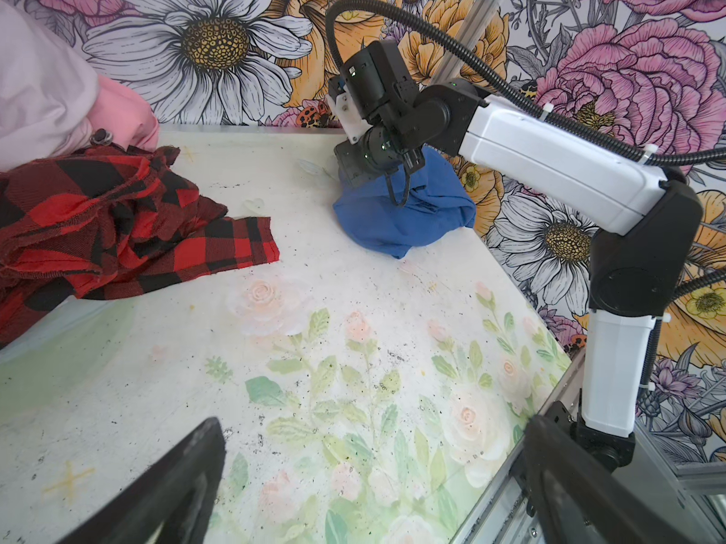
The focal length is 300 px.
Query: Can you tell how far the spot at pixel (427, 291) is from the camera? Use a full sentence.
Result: The spot at pixel (427, 291) lies at roughly 23.5 inches from the camera.
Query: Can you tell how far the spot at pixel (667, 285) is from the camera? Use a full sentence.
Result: The spot at pixel (667, 285) lies at roughly 10.9 inches from the camera.
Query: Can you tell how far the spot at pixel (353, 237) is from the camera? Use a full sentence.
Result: The spot at pixel (353, 237) lies at roughly 23.0 inches from the camera.
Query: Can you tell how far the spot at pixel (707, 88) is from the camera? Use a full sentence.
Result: The spot at pixel (707, 88) lies at roughly 18.8 inches from the camera.
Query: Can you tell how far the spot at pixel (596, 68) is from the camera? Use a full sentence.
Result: The spot at pixel (596, 68) lies at roughly 22.8 inches from the camera.
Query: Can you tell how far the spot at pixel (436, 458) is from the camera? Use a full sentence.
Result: The spot at pixel (436, 458) lies at roughly 17.1 inches from the camera.
